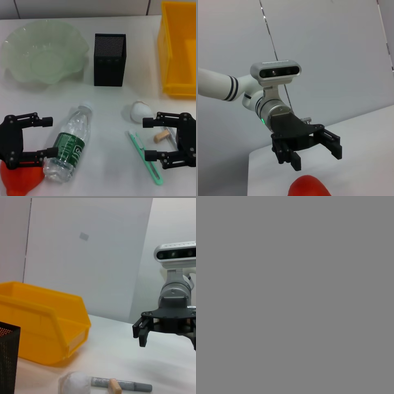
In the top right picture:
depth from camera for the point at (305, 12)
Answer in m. 0.847 meters.
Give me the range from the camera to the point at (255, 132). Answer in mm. 866 millimeters.
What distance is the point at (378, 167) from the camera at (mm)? 530 millimeters.
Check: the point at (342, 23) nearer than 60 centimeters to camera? No.
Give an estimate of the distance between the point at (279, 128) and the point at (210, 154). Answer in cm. 51.5 centimeters.
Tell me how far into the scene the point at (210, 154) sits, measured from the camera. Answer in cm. 83.5 centimeters.
